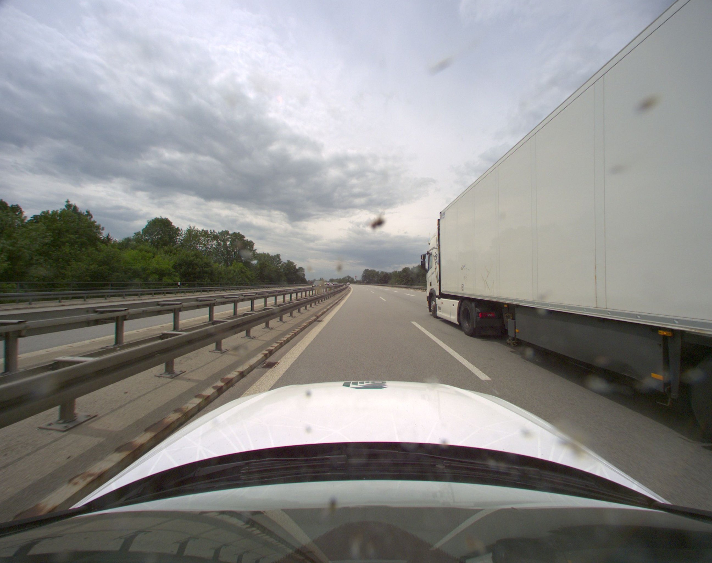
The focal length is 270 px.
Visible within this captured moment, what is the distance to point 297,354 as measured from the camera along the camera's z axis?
18.7 feet

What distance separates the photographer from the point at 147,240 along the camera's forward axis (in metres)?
73.9

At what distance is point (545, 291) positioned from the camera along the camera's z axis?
4.22 meters

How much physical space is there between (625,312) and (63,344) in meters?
8.79

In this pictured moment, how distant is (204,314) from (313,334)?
4504 millimetres

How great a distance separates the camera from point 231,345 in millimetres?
5782

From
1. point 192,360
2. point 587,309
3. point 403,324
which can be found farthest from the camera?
point 403,324

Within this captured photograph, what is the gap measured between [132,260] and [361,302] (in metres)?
37.0

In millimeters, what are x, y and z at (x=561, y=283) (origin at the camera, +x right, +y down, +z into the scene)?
(2872, 50, 3811)

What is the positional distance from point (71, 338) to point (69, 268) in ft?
123

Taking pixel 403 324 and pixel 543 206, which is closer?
pixel 543 206

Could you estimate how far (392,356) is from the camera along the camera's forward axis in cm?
542

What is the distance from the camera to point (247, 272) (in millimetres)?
65101

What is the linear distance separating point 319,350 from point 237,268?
62.2m

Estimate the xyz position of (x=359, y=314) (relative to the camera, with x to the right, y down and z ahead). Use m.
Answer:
(-0.05, 1.62, 12.53)

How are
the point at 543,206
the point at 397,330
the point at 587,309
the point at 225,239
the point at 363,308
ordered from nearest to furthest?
the point at 587,309 → the point at 543,206 → the point at 397,330 → the point at 363,308 → the point at 225,239

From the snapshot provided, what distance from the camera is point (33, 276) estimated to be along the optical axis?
95.1 ft

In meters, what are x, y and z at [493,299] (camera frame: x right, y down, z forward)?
(2.90, 0.43, 5.82)

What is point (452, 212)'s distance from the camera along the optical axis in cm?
839

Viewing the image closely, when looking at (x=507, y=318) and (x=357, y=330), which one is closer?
(x=507, y=318)

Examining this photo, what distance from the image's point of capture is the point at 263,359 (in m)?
5.19

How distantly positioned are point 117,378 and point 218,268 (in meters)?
53.9

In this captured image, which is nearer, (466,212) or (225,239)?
(466,212)
